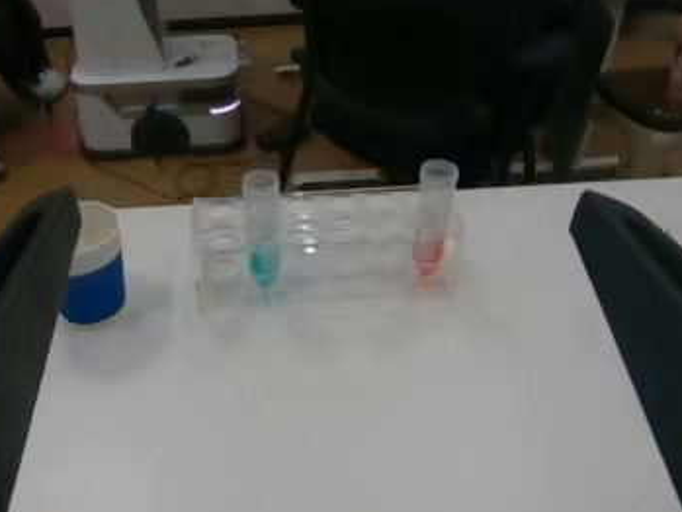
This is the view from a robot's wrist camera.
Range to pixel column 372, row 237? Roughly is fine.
0.62 m.
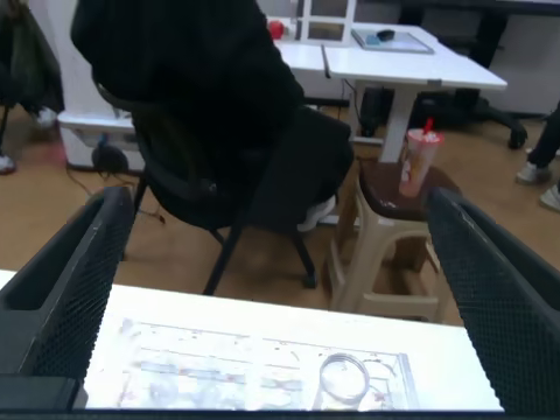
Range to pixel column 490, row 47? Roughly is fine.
2.58 m.
